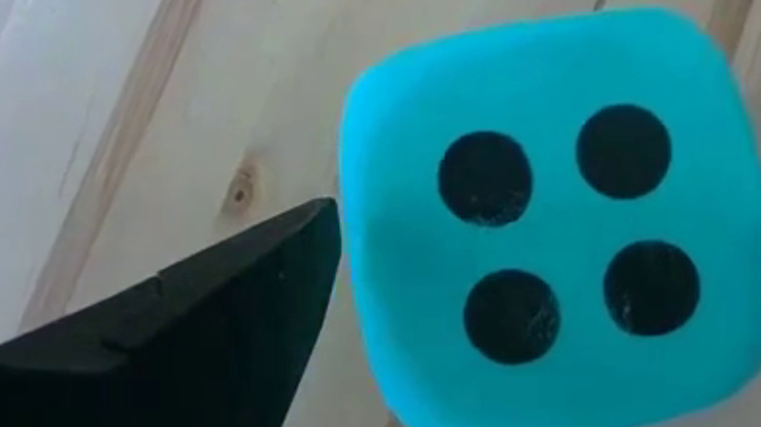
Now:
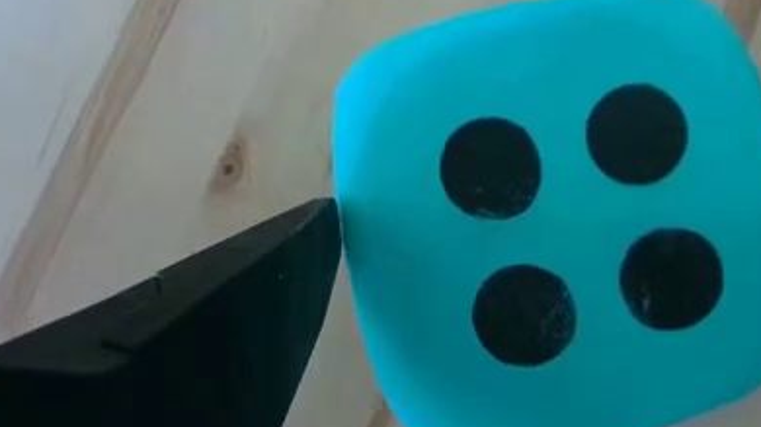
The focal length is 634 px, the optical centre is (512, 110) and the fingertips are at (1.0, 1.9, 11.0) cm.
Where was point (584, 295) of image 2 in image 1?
[569, 300]
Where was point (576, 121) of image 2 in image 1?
[567, 137]
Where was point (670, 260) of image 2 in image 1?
[650, 270]
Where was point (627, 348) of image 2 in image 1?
[608, 351]
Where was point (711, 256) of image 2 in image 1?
[689, 267]
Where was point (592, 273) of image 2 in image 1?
[577, 280]
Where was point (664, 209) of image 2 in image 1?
[646, 222]
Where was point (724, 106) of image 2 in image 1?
[706, 125]
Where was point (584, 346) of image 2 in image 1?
[567, 347]
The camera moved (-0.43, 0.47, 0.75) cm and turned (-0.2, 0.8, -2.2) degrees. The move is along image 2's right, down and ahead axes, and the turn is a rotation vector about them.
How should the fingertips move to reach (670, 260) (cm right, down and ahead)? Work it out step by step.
Match in image 1: (650, 270)
Lens distortion: small
Corrected for the turn = (650, 270) rotated by (0.2, -0.8, 2.2) degrees = (634, 272)
Parallax in x = 634 - 670 = -36 px
Pixels from centre = 634 - 512 = 122 px
Depth = (focal length × move right - pixels from centre × move ahead) / parallax = (634 × (-0.43) - 122 × 0.75) / (-36) = (-272.62 - 91.5) / (-36) = -364.12 / (-36) = 10.1 cm
Right of the camera = (x - centre x) × depth / focal length = (670 - 512) × 10.1 / 634 = 2.5 cm
Down from the camera = (y - centre y) × depth / focal length = (260 - 110) × 10.1 / 634 = 2.4 cm
From the fingertips = (right, down, depth) - fingertips = (2.5, 2.4, 10.1) - (1.0, 1.9, 11.0) = (1.5, 0.5, -0.9) cm
Would closing now pinch that exact spot? yes
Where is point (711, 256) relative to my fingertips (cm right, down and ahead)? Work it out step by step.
Match in image 1: (689, 267)
Lens distortion: small
Corrected for the turn = (689, 267) rotated by (0.2, -0.8, 2.2) degrees = (673, 271)
Parallax in x = 673 - 711 = -38 px
Pixels from centre = 673 - 512 = 161 px
Depth = (focal length × move right - pixels from centre × move ahead) / parallax = (634 × (-0.43) - 161 × 0.75) / (-38) = (-272.62 - 120.75) / (-38) = -393.37 / (-38) = 10.4 cm
Right of the camera = (x - centre x) × depth / focal length = (711 - 512) × 10.4 / 634 = 3.3 cm
Down from the camera = (y - centre y) × depth / focal length = (256 - 110) × 10.4 / 634 = 2.4 cm
From the fingertips = (right, down, depth) - fingertips = (3.3, 2.4, 10.4) - (1.0, 1.9, 11.0) = (2.3, 0.5, -0.6) cm
Would closing now pinch that exact spot? maybe
